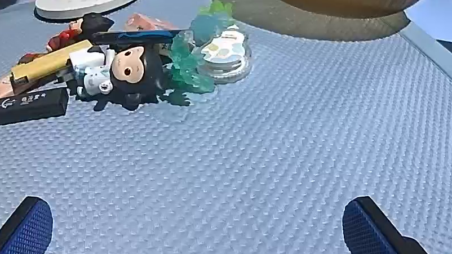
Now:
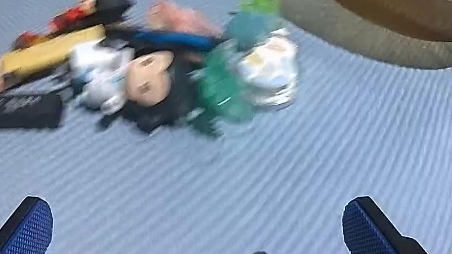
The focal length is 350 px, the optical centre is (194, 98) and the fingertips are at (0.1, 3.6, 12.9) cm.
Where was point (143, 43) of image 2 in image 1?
[123, 42]
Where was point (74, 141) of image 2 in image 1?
[75, 122]
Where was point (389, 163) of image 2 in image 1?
[335, 111]
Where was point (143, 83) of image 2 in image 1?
[126, 68]
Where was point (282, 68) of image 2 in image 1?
[234, 50]
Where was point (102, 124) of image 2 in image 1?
[96, 109]
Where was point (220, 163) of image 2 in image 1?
[190, 122]
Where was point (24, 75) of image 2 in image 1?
[30, 82]
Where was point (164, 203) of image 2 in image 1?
[149, 153]
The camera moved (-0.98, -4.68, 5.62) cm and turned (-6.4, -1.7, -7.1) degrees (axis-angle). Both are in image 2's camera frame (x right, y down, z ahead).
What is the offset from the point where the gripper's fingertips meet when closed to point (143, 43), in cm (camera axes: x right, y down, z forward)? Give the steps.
Same point in image 1: (123, 42)
Lens distortion: small
With the camera's turn undone = (123, 42) rotated by (6.4, 1.7, 7.1) degrees = (142, -6)
Shift in y = -6 - 43 = -49 px
Pixels from centre = -6 - 98 = -104 px
Depth = (focal length * move down - pixels from centre * move ahead) / shift = (350 * (-4.68) - (-104) * 5.62) / (-49) = (-1638 - (-584.48)) / (-49) = -1053.52 / (-49) = 21.5 cm
Right of the camera = (x - centre x) * depth / focal length = (143 - 194) * 21.5 / 350 = -3.1 cm
Down from the camera = (y - centre y) * depth / focal length = (43 - 98) * 21.5 / 350 = -3.4 cm
Offset = (right, down, depth) - fingertips = (-3.1, -3.4, 21.5) - (0.1, 3.6, 12.9) = (-3.2, -7.0, 8.6) cm
Would closing now pinch that exact spot? no
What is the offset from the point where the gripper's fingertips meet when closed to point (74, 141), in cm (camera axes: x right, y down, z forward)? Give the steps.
Same point in image 1: (75, 122)
Lens distortion: small
With the camera's turn undone = (75, 122) rotated by (6.4, 1.7, 7.1) degrees = (87, 69)
Shift in y = 69 - 141 = -72 px
Pixels from centre = 69 - 98 = -29 px
Depth = (focal length * move down - pixels from centre * move ahead) / shift = (350 * (-4.68) - (-29) * 5.62) / (-72) = (-1638 - (-162.98)) / (-72) = -1475.02 / (-72) = 20.5 cm
Right of the camera: about -7.4 cm
Down from the camera: about 2.7 cm
Offset = (right, down, depth) - fingertips = (-7.4, 2.7, 20.5) - (0.1, 3.6, 12.9) = (-7.5, -0.9, 7.6) cm
Would closing now pinch that exact spot? no
